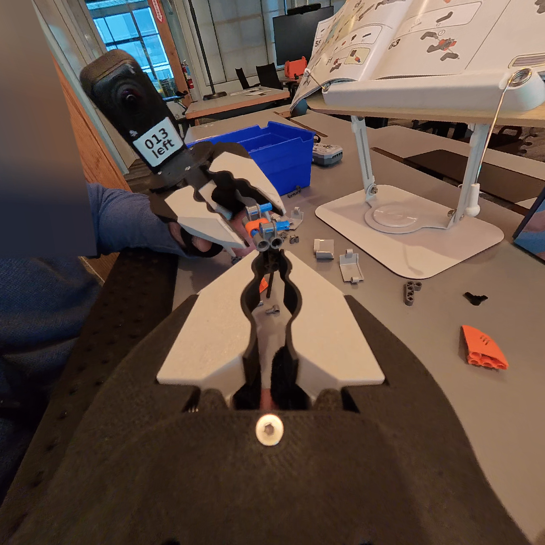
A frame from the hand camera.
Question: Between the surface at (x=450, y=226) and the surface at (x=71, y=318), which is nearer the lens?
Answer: The surface at (x=71, y=318).

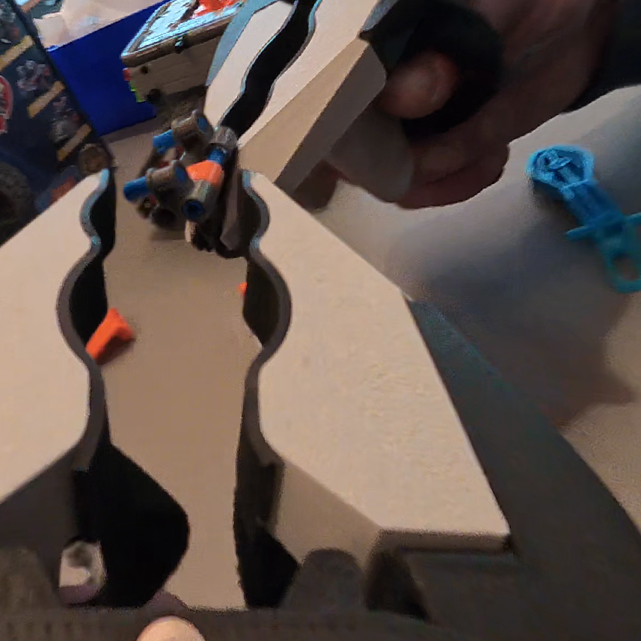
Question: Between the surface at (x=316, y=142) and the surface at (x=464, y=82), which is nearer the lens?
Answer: The surface at (x=316, y=142).

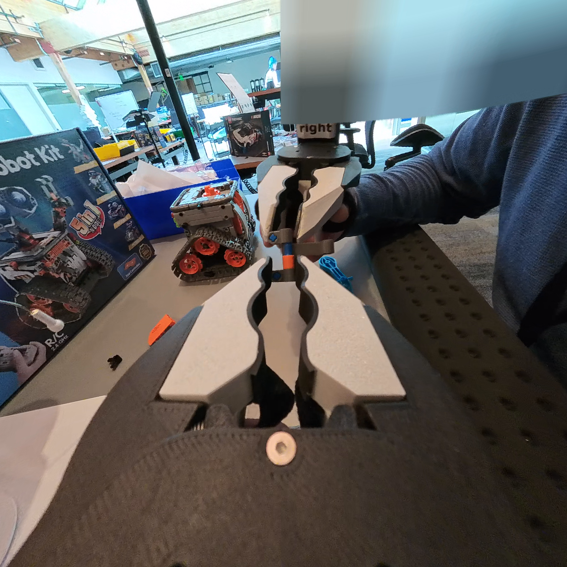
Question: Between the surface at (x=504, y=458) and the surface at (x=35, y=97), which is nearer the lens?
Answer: The surface at (x=504, y=458).

